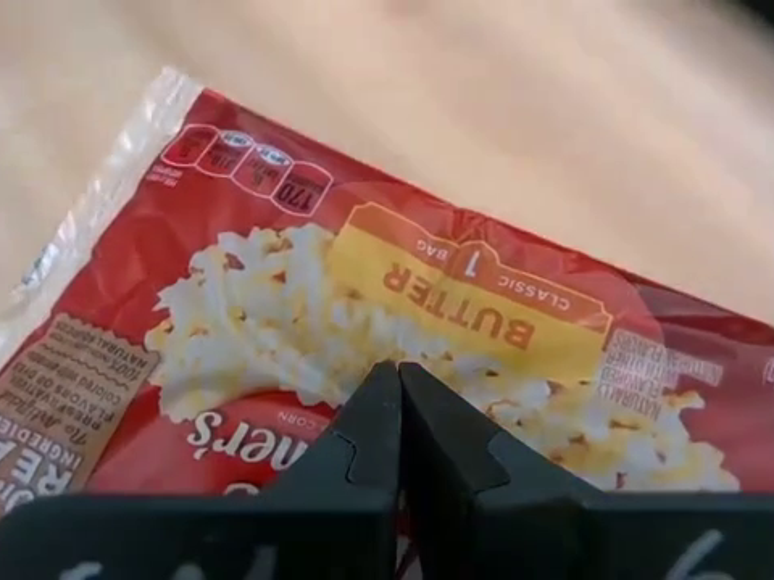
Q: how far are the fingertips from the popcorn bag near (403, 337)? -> 0.010 metres
